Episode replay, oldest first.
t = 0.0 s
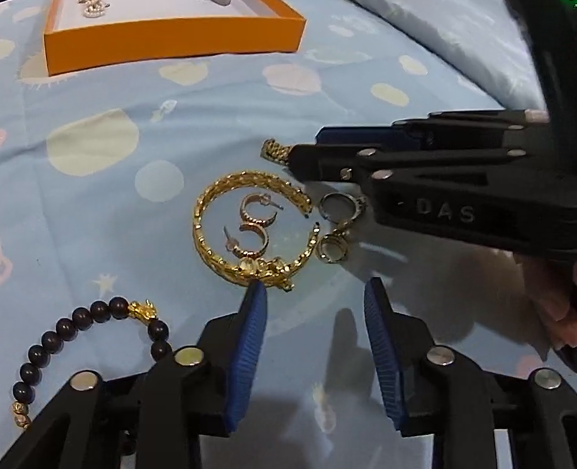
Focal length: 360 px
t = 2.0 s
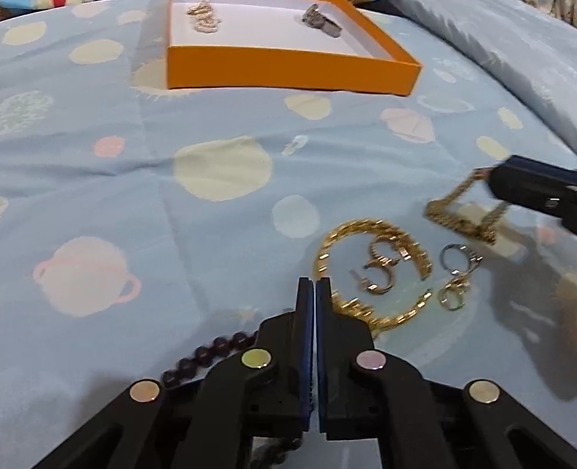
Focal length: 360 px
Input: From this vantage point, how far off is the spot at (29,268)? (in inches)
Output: Its depth is about 5.3 inches.
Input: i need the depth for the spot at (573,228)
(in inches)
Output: It's 4.7 inches away.
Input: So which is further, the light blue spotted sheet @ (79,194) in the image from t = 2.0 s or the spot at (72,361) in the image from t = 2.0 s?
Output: Probably the light blue spotted sheet @ (79,194) in the image from t = 2.0 s.
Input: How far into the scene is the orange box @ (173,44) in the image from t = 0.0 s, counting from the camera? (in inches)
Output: 8.9 inches from the camera.
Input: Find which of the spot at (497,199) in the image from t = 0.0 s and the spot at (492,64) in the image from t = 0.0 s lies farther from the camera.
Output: That's the spot at (492,64) in the image from t = 0.0 s.
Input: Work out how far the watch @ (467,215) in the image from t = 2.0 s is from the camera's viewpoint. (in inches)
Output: 8.2 inches, roughly.
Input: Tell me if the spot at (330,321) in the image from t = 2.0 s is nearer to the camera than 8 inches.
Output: yes
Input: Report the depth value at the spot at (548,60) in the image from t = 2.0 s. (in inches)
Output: Roughly 17.0 inches from the viewpoint.
